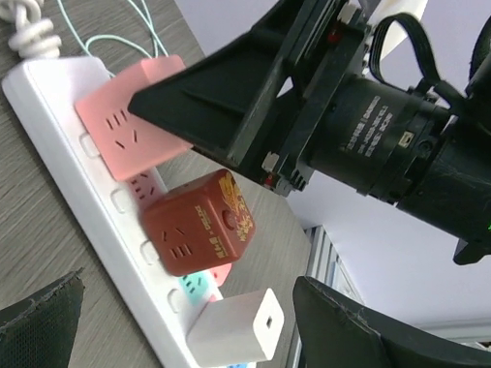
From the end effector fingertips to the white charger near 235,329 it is 0.124 m.
